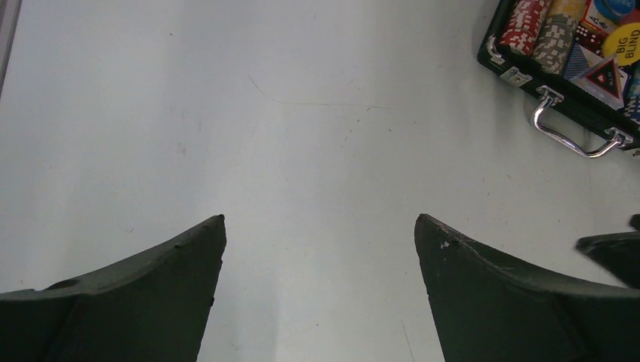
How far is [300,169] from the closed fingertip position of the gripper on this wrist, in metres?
0.204

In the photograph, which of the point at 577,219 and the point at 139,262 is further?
the point at 577,219

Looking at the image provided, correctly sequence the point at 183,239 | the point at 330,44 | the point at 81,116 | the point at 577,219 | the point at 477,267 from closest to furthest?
the point at 477,267, the point at 183,239, the point at 81,116, the point at 330,44, the point at 577,219

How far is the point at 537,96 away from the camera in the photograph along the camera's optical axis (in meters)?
0.405

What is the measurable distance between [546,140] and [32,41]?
58.8 centimetres

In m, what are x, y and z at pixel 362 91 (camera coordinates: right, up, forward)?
(0.046, 0.104, 0.375)

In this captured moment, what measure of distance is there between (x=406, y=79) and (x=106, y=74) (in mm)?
326

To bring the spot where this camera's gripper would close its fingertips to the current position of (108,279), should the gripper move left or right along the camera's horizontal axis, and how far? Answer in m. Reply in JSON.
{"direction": "left", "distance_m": 0.050}

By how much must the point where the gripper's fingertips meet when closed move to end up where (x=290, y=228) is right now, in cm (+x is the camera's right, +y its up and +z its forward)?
(-3.2, -3.0, 19.0)

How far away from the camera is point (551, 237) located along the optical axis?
0.395m

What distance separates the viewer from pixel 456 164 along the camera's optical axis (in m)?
0.384

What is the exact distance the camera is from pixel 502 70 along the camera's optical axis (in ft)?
1.287

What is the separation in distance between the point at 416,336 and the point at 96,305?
0.350 metres

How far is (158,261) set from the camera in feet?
0.301

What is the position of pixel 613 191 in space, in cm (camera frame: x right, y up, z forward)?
(38.2, -1.3, 42.1)

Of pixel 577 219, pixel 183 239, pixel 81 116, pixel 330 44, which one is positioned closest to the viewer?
pixel 183 239

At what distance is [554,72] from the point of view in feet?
1.233

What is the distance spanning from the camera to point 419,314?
35.2 cm

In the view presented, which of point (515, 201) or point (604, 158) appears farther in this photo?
point (604, 158)

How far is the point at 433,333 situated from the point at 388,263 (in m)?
0.091

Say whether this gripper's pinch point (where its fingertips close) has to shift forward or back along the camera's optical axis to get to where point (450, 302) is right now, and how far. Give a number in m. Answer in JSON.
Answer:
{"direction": "back", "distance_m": 0.042}

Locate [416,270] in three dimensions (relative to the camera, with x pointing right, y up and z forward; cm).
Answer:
(10.4, -9.8, 35.8)

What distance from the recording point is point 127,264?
90mm

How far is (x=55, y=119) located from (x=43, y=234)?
4.36 inches

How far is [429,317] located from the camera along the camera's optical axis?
353mm

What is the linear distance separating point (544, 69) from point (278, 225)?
1.172 ft

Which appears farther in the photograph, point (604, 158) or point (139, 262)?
point (604, 158)
